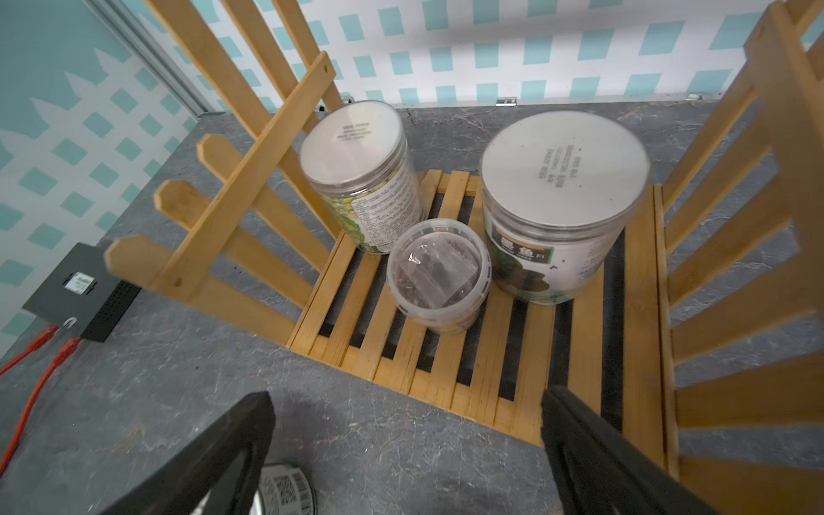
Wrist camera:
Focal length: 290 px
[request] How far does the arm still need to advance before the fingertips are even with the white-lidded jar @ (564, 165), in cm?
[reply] 10.2 cm
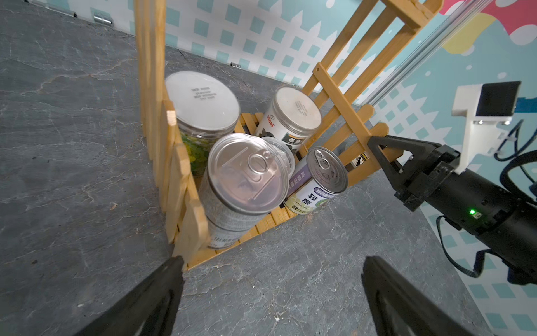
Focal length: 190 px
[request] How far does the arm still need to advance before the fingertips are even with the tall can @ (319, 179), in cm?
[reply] 15.7 cm
